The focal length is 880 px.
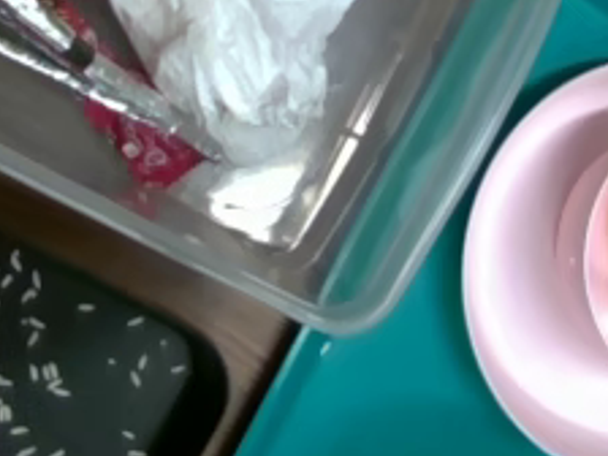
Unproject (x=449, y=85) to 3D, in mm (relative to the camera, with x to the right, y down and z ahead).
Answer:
(60, -59, 359)

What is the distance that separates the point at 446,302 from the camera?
0.389m

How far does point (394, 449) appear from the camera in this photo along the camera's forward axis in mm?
391

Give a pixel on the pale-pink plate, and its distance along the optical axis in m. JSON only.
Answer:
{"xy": [519, 329], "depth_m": 0.387}

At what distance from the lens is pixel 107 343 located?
0.362 m

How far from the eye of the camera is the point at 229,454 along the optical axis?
37.6 cm

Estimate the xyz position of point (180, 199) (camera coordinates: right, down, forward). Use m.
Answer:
(-0.050, -0.012, 0.360)

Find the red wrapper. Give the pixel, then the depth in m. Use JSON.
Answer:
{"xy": [44, 31], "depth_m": 0.297}

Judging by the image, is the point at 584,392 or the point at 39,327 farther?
the point at 584,392

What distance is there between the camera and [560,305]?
390 millimetres

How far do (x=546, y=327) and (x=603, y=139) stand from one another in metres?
0.086

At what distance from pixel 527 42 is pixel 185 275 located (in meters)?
0.169

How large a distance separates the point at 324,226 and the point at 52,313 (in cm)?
11.6

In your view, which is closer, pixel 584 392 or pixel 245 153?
pixel 245 153

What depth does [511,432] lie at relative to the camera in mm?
401

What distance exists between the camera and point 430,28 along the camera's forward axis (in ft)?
1.223

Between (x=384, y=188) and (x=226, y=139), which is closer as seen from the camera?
(x=226, y=139)

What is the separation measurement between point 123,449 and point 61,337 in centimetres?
5.2

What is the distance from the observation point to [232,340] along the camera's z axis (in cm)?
37.5
